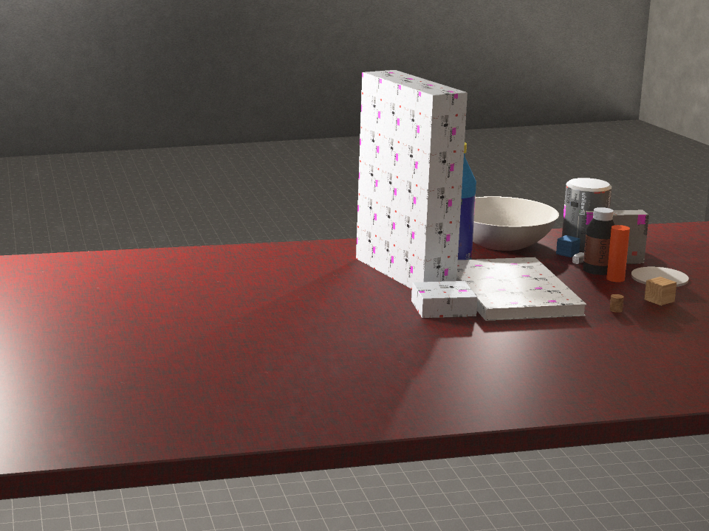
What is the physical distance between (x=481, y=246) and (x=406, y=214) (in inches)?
10.65

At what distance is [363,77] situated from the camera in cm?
205.3

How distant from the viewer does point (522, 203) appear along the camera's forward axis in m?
2.308

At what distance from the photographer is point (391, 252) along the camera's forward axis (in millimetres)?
2053

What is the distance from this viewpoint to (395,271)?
2.049 meters

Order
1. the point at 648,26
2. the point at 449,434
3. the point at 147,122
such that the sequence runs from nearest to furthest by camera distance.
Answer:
1. the point at 449,434
2. the point at 147,122
3. the point at 648,26

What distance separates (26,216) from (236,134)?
1.313 m

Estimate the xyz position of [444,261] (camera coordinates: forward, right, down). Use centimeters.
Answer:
(199.4, 13.2, -0.6)

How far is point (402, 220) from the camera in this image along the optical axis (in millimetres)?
2013

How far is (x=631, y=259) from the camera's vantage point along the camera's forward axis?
2165 mm

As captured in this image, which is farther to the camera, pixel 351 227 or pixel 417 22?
pixel 417 22

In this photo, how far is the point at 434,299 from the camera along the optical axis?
6.213 feet

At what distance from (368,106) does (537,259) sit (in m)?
0.357

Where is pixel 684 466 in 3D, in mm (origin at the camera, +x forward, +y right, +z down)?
(2917, 712, 434)

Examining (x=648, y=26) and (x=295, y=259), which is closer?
(x=295, y=259)

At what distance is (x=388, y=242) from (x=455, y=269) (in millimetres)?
117

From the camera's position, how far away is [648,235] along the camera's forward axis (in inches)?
91.44
